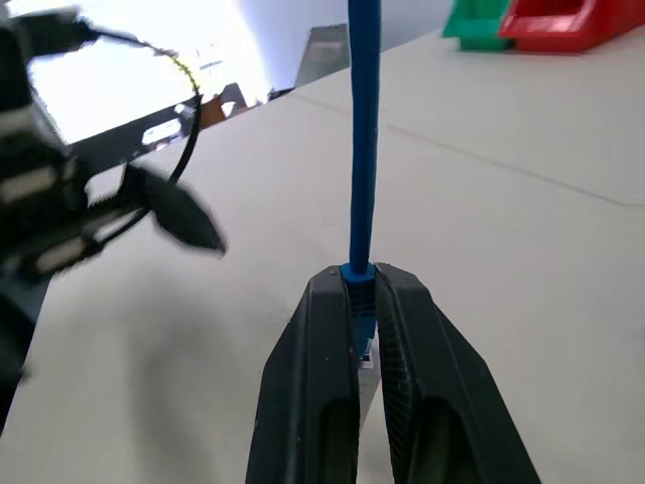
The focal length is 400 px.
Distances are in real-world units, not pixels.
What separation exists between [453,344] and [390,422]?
18mm

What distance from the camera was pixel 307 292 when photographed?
7.9 centimetres

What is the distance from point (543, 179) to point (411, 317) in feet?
0.916

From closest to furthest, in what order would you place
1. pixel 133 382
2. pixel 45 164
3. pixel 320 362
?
pixel 320 362 → pixel 45 164 → pixel 133 382

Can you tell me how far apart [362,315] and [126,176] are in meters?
0.168

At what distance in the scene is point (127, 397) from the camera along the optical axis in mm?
245

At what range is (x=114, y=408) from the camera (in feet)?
0.786

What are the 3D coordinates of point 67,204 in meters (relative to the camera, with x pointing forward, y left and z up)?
(0.185, 0.118, 0.017)

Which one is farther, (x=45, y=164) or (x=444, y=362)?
(x=45, y=164)

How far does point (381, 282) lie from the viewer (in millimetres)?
84

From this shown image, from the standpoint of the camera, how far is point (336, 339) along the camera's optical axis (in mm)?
67

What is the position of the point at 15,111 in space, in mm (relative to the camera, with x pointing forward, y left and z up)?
(156, 120, 52)

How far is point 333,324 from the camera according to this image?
0.229 ft

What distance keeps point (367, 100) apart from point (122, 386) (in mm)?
256

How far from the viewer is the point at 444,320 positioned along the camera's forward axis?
0.073 meters

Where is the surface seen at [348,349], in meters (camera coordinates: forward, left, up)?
(0.066, -0.005, -0.018)

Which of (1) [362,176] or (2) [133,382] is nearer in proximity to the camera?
(1) [362,176]

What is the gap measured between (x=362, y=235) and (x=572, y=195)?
25.0 centimetres

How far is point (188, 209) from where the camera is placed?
0.186 metres

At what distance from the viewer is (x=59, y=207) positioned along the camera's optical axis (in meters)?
0.182

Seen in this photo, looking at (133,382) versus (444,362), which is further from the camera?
(133,382)

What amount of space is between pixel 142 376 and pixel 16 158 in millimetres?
155

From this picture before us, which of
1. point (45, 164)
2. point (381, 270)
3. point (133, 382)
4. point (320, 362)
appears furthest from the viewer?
point (133, 382)
